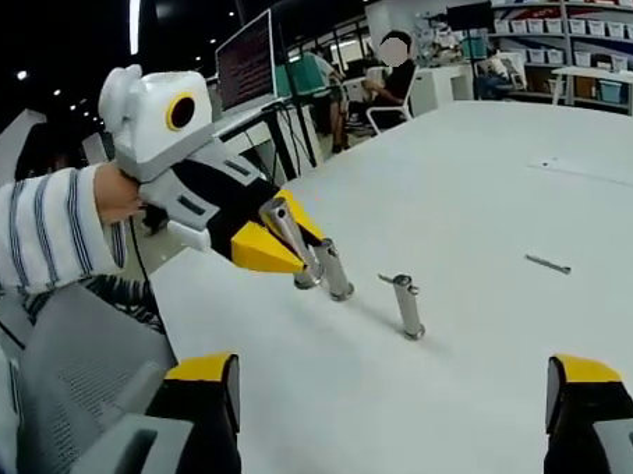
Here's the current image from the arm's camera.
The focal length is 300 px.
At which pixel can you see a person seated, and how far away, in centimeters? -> (396, 85), 200.5 centimeters
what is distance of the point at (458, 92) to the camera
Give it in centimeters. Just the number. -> 329.6
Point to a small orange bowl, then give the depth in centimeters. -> Small orange bowl not visible
